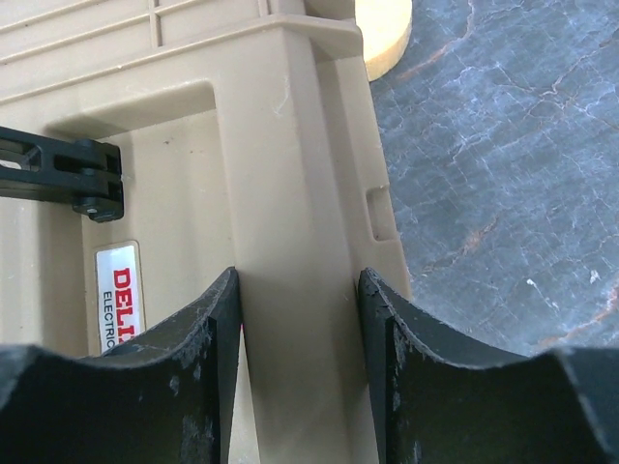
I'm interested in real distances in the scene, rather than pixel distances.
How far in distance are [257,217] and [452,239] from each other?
0.242 m

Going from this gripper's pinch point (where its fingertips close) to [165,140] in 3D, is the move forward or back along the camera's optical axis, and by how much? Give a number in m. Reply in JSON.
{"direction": "forward", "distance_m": 0.021}

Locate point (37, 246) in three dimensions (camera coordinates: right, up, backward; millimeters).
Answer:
(-118, -6, -163)

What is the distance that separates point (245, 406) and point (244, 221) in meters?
0.071

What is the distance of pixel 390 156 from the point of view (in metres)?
0.351

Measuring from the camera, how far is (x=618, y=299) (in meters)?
0.301

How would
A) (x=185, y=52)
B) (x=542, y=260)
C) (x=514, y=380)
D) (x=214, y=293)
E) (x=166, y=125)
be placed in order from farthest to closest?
(x=542, y=260) → (x=166, y=125) → (x=185, y=52) → (x=214, y=293) → (x=514, y=380)

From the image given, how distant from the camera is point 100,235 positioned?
0.577 ft

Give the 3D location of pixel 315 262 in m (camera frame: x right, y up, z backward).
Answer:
(0.003, -0.010, -0.132)

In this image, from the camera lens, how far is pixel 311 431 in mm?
129

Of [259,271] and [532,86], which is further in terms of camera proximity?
[532,86]

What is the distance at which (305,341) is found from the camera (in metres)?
0.131

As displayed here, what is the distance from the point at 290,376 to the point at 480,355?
0.256ft

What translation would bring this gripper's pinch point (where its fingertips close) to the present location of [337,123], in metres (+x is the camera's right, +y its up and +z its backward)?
(0.014, 0.064, -0.009)

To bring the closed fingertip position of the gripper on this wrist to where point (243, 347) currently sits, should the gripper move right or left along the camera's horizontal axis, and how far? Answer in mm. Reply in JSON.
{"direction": "left", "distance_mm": 23}

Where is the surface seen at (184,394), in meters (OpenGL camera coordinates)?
(-0.023, -0.029, -0.069)

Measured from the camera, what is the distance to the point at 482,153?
33.6 centimetres

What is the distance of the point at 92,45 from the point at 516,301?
0.337 m

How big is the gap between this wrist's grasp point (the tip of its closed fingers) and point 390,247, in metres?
0.038

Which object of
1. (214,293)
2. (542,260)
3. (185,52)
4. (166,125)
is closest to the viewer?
(214,293)

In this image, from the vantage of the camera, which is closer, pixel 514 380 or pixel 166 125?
pixel 514 380

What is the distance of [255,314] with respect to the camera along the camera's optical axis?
0.448ft

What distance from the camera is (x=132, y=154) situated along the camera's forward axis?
0.571 feet

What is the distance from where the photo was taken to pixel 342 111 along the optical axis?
162 millimetres

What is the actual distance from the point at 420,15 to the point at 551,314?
0.977 feet

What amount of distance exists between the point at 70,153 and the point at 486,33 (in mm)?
363

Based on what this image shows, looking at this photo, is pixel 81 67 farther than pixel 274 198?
Yes
